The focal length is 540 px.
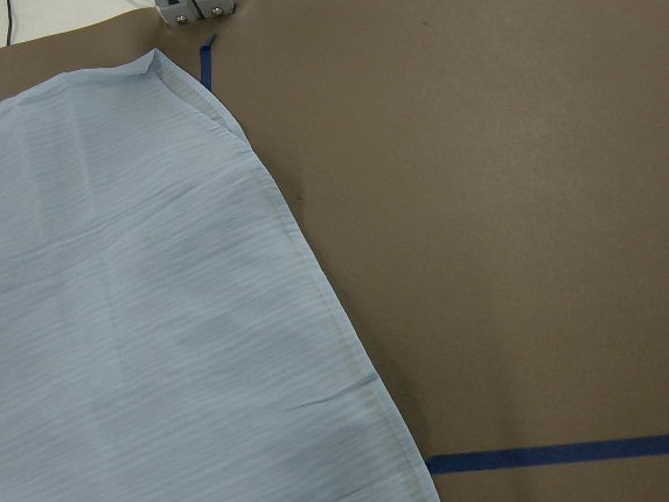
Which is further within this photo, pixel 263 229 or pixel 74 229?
pixel 74 229

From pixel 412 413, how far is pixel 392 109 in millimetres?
220

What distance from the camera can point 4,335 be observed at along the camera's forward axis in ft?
1.316

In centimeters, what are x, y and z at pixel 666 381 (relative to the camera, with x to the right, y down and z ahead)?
(18.8, 7.4, 30.9)

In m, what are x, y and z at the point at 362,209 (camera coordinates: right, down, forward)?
(0.020, -0.029, 0.383)

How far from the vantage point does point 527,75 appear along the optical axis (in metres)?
0.393

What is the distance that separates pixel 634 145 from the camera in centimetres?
36.0

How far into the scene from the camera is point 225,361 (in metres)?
0.359

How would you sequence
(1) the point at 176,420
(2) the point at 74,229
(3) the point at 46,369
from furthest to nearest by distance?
1. (2) the point at 74,229
2. (3) the point at 46,369
3. (1) the point at 176,420

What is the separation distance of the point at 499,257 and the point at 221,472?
22.0 centimetres

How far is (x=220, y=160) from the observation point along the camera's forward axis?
0.414 m

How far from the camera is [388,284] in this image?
361mm

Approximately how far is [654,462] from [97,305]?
36.8 centimetres

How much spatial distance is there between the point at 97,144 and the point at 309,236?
0.684ft

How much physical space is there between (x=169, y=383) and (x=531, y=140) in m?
0.297

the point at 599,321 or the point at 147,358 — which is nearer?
the point at 599,321

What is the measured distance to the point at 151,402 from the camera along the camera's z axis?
14.07 inches

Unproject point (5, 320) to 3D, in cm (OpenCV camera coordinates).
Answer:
(-24.9, 5.3, 40.6)

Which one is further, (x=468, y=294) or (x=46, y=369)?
(x=46, y=369)

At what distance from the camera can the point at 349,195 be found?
1.277 ft

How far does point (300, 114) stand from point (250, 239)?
0.359ft

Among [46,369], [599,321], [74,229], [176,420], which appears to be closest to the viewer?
[599,321]

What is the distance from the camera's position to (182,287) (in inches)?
15.19
